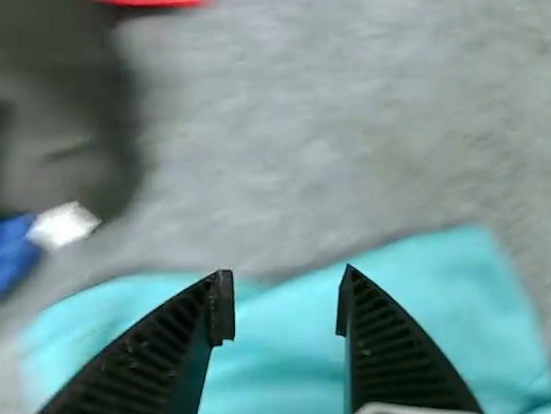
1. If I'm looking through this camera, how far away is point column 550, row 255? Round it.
Approx. 9 inches
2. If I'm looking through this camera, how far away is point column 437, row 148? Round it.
Approx. 9 inches
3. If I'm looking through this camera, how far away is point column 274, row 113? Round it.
Approx. 9 inches
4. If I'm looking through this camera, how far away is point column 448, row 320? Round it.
Approx. 9 inches
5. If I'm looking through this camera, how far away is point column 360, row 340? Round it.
Approx. 4 inches
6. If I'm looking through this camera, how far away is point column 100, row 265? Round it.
Approx. 9 inches
